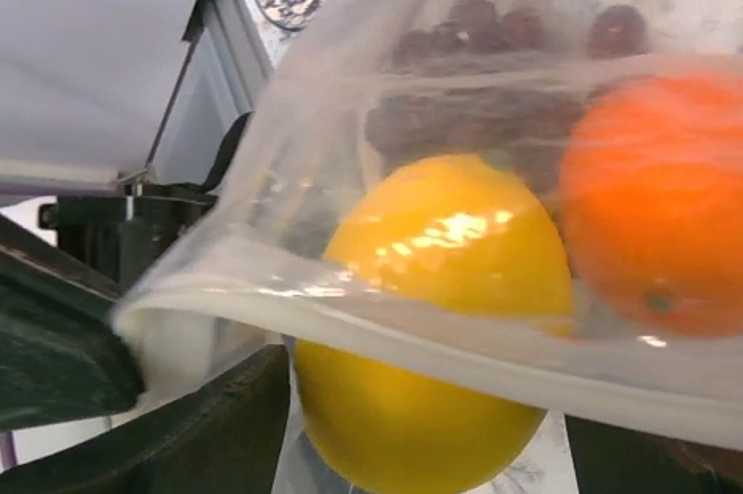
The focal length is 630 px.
Using column numbers that increase to the right, is the column of the yellow lemon the bigger number compared with the dark round fruit at pixel (x=619, y=26)? -> no
In 'from the camera, the yellow lemon is on the ___ of the dark round fruit at pixel (x=619, y=26)', which option is correct, left or right? -> left
If you slide a sheet of paper down over the printed photo from its top edge, which of the dark round fruit at pixel (x=619, y=26) or the yellow lemon gets hidden first? -> the dark round fruit
